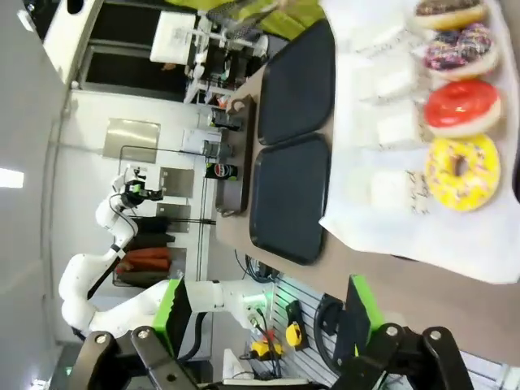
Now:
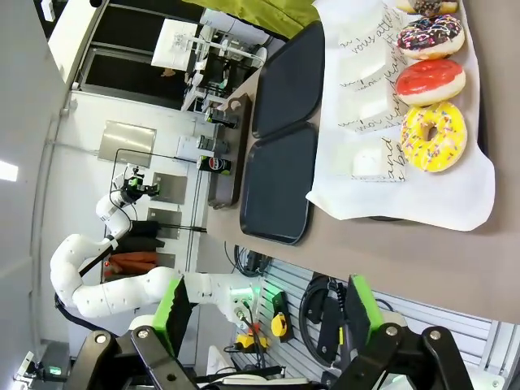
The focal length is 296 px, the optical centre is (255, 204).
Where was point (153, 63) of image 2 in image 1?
[151, 59]
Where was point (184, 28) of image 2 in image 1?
[181, 21]
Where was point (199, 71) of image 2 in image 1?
[200, 64]
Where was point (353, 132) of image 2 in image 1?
[371, 151]
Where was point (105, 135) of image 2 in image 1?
[108, 132]
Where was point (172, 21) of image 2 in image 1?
[169, 13]
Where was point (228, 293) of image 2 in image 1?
[241, 301]
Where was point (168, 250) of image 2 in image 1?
[179, 244]
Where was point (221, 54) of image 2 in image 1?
[221, 45]
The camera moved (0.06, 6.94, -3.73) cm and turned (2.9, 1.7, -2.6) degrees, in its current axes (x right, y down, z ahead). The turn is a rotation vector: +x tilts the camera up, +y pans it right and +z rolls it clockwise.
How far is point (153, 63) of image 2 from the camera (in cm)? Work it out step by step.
In image 1: (151, 59)
Lens distortion: too large to triangulate
Estimated depth ≈ 272.4 cm
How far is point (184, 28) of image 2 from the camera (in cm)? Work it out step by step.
In image 1: (181, 21)
Lens distortion: too large to triangulate
Estimated depth ≈ 275.0 cm
